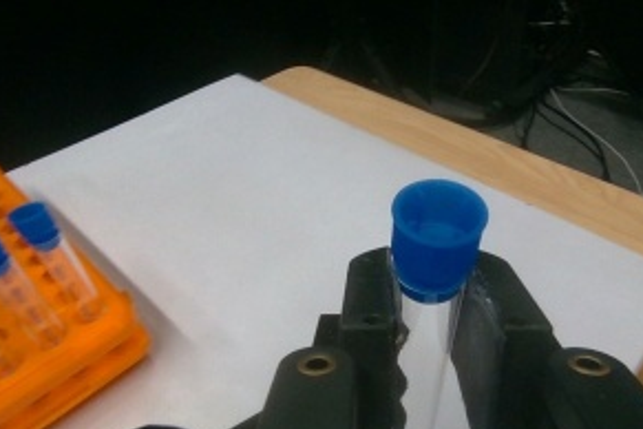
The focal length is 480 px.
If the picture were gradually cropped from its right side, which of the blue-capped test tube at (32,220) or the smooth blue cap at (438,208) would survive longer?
the blue-capped test tube
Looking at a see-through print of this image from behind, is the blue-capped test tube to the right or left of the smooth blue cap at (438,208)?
right
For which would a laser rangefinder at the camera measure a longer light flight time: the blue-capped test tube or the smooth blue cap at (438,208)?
the blue-capped test tube
